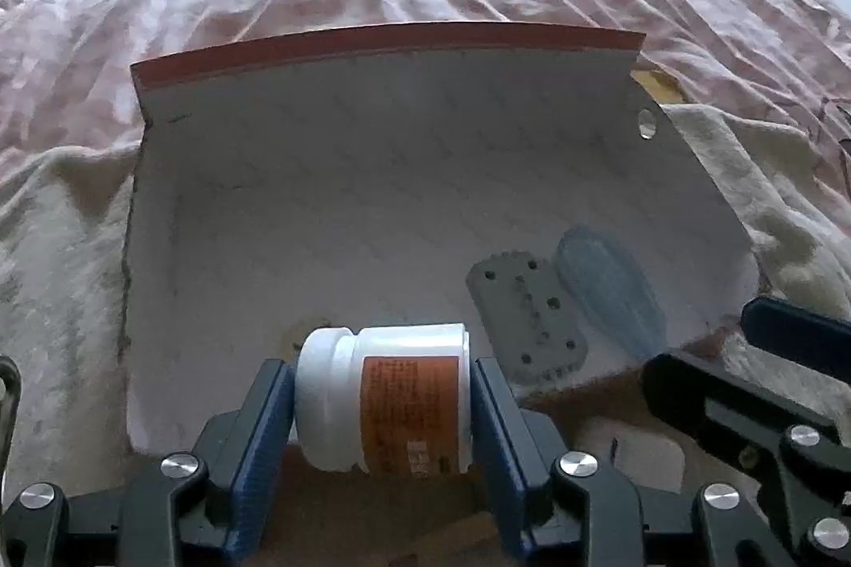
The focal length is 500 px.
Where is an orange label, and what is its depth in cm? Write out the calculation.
Location: (408, 395)
Edge pixels: (359, 416), (458, 416)
Size in pixels = 458 - 359 = 99 px
True size ≈ 2.2 cm
Distance = focal length * true size / size in pixels = 500 * 2.2 / 99 = 11.1 cm
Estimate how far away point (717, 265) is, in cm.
21.8
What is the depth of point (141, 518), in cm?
6.2
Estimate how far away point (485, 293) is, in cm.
22.9
